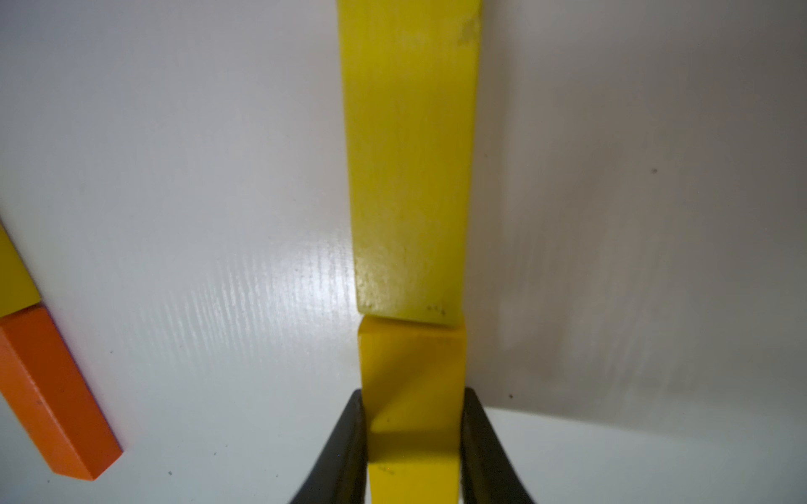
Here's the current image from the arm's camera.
Depth reading at the yellow block seen at (410, 44)? Use mm. Roughly is fine.
Answer:
~59 mm.
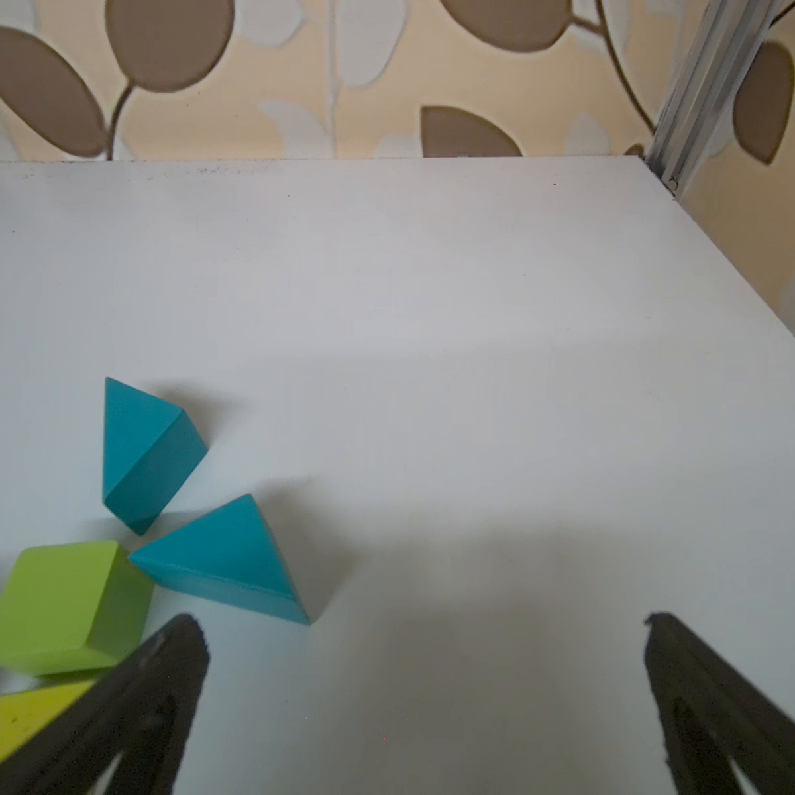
Depth reading at the lime-green block seen at (70, 614)? Use mm. Roughly is fine.
Answer:
~137 mm.
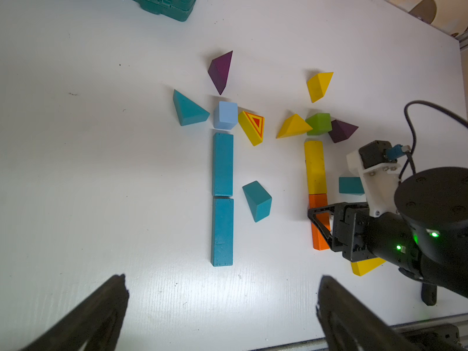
Depth reading at the green cube? Use mm. Roughly is fine.
Answer:
~344 mm.
